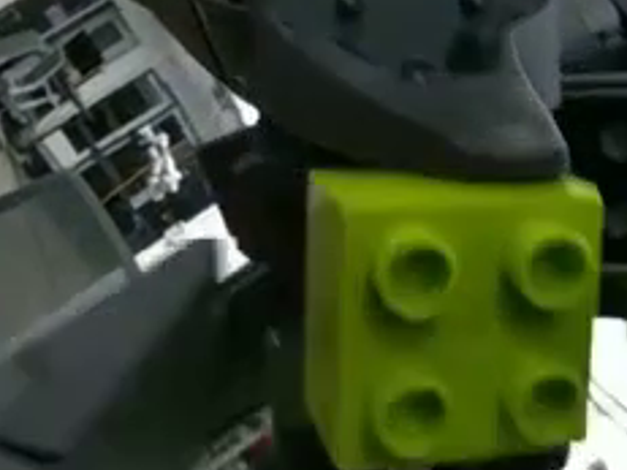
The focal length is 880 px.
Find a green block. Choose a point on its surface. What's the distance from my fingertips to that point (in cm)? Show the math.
Where the fingertips would meet: at (425, 270), depth ≈ 11.0 cm
Green block: at (454, 273), depth ≈ 9.7 cm
Forward = object depth − fingertip depth = 9.7 − 11.0 = -1.3 cm
Right of the fingertips ≈ 0.2 cm
Down from the fingertips ≈ -0.2 cm
Straight-line distance = √(forward² + right² + down²) = √((-1.3)² + 0.2² + (-0.2)²) = 1.3 cm
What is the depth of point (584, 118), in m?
0.205
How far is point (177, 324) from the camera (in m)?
0.083
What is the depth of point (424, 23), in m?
0.162
